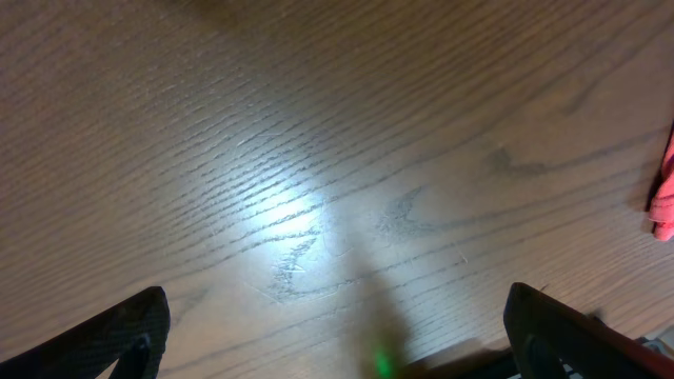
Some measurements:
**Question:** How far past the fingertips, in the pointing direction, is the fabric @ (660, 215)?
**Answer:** 145 mm

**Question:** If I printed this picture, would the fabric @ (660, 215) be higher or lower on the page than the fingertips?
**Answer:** higher

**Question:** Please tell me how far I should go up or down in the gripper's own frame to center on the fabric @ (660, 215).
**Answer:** 49 mm down

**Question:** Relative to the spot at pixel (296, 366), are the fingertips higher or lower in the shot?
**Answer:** higher

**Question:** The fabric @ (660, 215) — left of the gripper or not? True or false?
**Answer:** false

